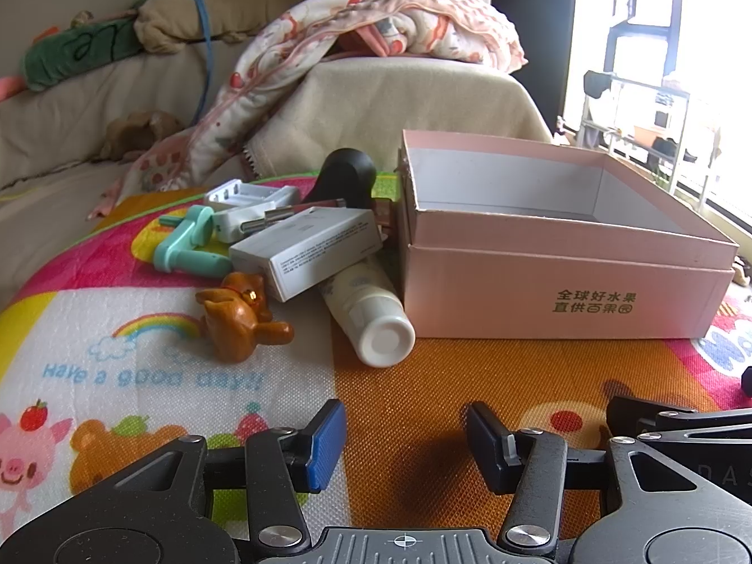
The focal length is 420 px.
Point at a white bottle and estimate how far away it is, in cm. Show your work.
Position in the image: (372, 315)
Endpoints: (342, 331), (399, 301)
Span in pixels = √((399 − 342)² + (331 − 301)²) = 64 px
Real span ≈ 2.9 cm
Distance = focal length × real span / span in pixels = 420 × 2.9 / 64 = 19.0 cm
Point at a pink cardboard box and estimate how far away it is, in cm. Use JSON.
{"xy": [565, 285], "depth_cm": 19.6}
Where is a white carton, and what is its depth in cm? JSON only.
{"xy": [307, 251], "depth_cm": 20.6}
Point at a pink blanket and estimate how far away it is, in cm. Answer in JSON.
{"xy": [380, 26], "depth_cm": 39.9}
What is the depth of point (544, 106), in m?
0.95
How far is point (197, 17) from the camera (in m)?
0.73
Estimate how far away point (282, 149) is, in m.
0.41
